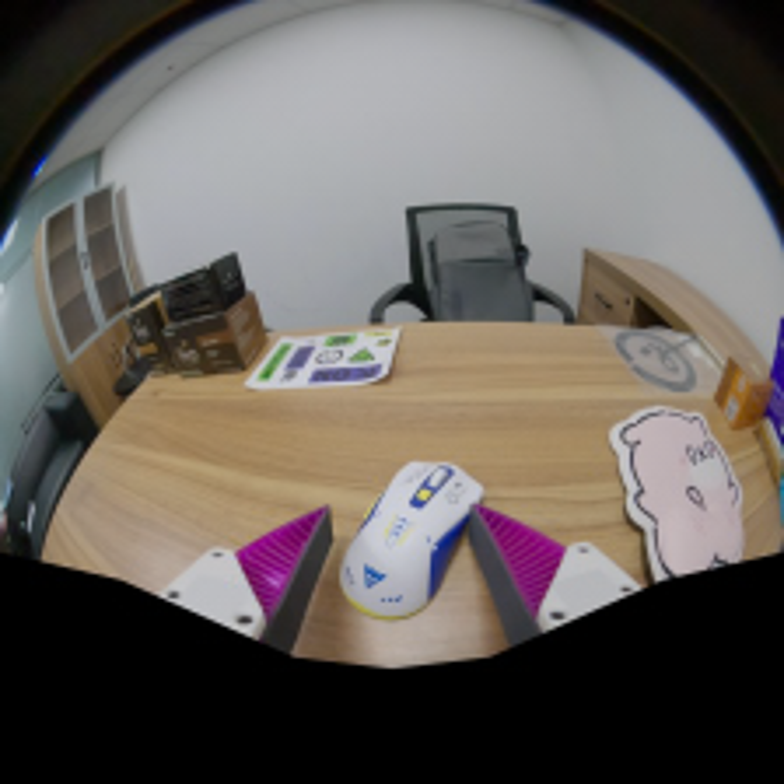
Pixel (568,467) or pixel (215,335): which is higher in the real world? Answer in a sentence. The one that's higher is pixel (215,335).
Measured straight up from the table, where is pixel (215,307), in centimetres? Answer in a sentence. Relative to the table, the height of pixel (215,307) is 10.5 centimetres.
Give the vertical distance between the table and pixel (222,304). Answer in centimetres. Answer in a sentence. Relative to the table, the height of pixel (222,304) is 10.6 centimetres.
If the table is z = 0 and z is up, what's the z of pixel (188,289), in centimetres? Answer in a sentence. Relative to the table, the height of pixel (188,289) is 14.3 centimetres.
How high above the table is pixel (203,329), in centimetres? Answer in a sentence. Pixel (203,329) is 8.0 centimetres above the table.
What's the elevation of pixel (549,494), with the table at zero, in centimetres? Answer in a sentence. Measured up from the table, pixel (549,494) is at 0.0 centimetres.
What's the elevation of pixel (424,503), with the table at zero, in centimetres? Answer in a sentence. Relative to the table, the height of pixel (424,503) is 4.6 centimetres.
